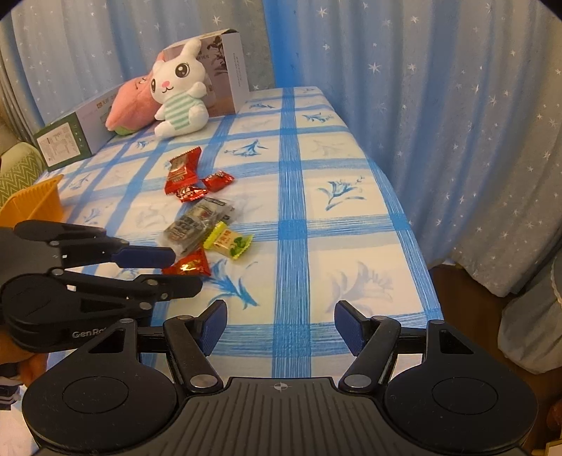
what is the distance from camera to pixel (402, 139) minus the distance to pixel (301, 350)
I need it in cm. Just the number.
44.5

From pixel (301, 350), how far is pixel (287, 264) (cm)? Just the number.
8.0

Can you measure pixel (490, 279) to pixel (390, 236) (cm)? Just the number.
106.9

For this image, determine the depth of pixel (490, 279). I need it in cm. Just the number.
88.8

